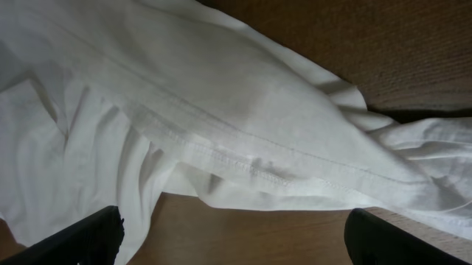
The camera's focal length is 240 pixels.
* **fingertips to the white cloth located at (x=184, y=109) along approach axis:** 3.8 inches
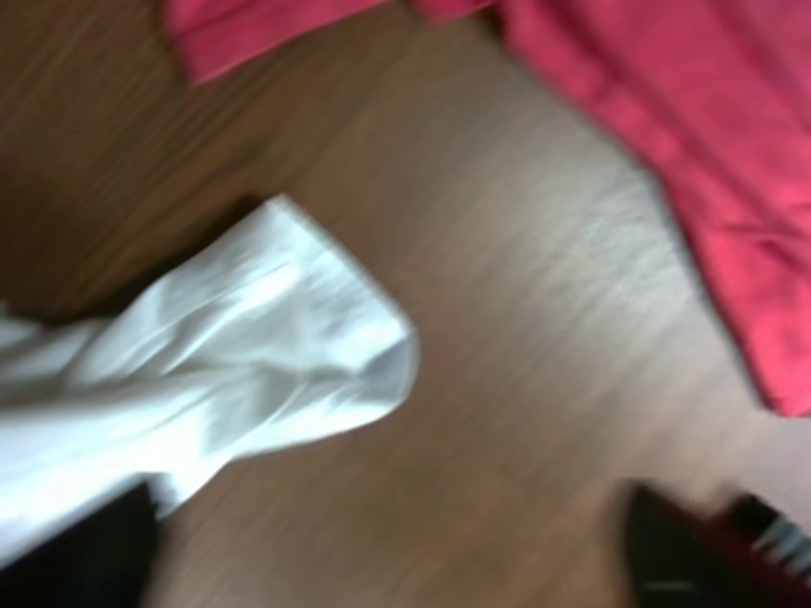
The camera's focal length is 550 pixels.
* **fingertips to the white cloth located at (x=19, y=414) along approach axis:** 2.8 inches
